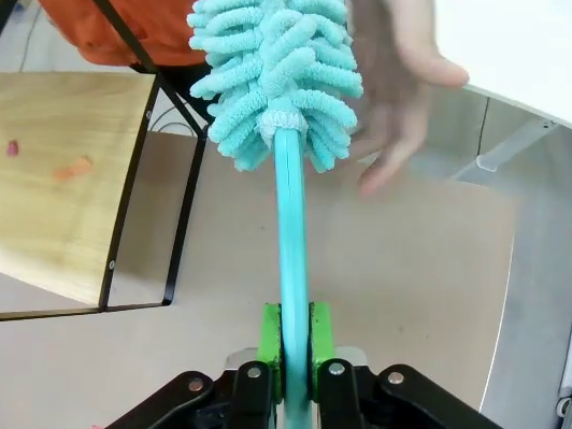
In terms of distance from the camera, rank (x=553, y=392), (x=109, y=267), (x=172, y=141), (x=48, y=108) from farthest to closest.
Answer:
(x=553, y=392) → (x=172, y=141) → (x=48, y=108) → (x=109, y=267)

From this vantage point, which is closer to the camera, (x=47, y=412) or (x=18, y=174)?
(x=18, y=174)

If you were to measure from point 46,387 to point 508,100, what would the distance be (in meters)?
0.743

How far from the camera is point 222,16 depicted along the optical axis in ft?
0.445

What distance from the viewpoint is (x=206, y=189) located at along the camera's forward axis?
448 millimetres

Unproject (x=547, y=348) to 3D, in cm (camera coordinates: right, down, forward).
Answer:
(97.0, 49.4, 113.9)

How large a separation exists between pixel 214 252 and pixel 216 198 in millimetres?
63

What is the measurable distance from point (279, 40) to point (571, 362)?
1.603 metres

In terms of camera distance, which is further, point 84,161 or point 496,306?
point 496,306

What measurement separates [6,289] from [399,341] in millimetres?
525

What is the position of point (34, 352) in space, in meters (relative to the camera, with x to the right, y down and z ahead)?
(-0.340, 0.189, 0.426)

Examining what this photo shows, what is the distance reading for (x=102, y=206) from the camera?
0.284m

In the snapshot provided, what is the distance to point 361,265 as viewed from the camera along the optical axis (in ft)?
1.394

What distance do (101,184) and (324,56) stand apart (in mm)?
224

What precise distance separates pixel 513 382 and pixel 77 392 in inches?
53.16

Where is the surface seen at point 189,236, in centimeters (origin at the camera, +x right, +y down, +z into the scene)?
(-11.2, 2.5, 44.0)

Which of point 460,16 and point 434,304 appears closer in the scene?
point 434,304

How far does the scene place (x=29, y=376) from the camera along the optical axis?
0.420 meters

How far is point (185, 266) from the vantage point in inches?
17.11

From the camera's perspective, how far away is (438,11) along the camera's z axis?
48.4 cm

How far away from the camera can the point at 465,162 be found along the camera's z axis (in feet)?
4.142

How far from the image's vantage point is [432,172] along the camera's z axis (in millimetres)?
1265

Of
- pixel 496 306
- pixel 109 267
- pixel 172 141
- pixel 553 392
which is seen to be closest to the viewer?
pixel 109 267
